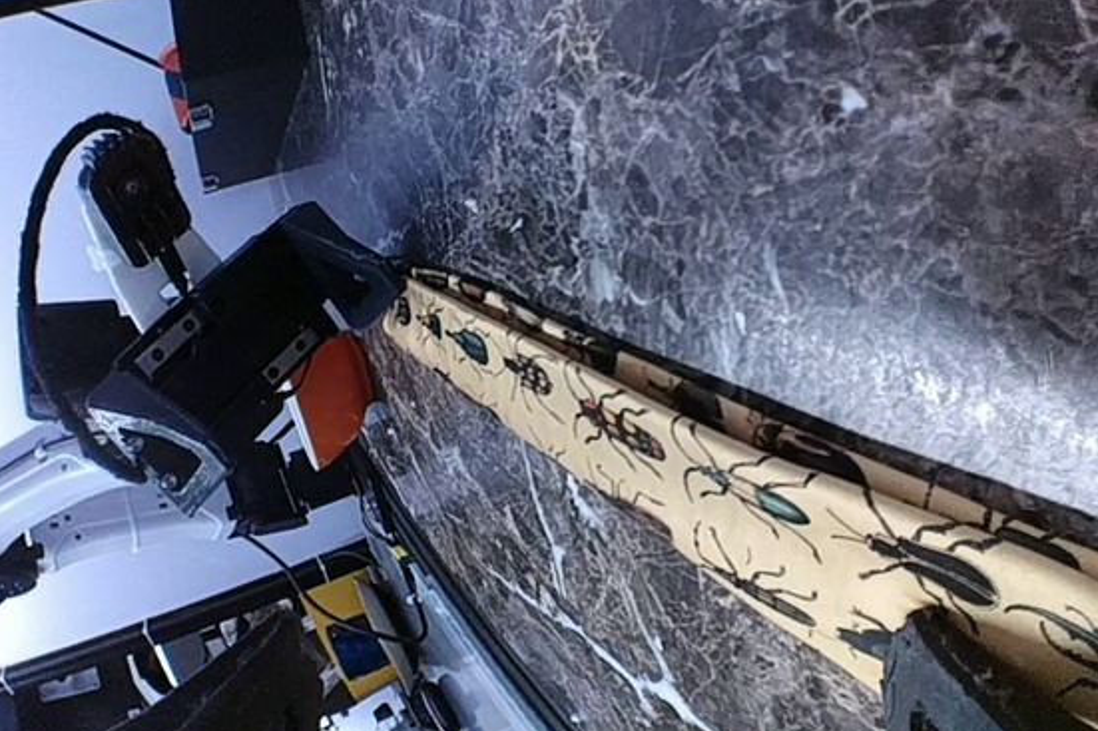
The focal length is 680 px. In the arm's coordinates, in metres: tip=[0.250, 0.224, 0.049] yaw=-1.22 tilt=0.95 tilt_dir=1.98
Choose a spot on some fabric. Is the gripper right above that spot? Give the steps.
Fabric: pixel (829, 540)
Where the gripper would land: (768, 555)
Offset right in the picture: about 0.011 m
Offset up in the picture: about 0.013 m
Picture right, in the arm's axes = (cos(yaw), sin(yaw)) = (cos(-1.22), sin(-1.22)) = (0.344, -0.939)
Picture up, in the arm's axes = (-sin(yaw), cos(yaw)) = (0.939, 0.344)
Move = offset right * picture right + offset up * picture up = 0.011 * (0.344, -0.939) + 0.013 * (0.939, 0.344) = (0.016, -0.006) m
New position = tip + move = (0.250, 0.224) + (0.016, -0.006) = (0.266, 0.218) m
Length of the move = sqrt(0.016^2 + (-0.006)^2) = 0.017 m
Lined up (within 0.02 m)? 0.017 < 0.02, so yes
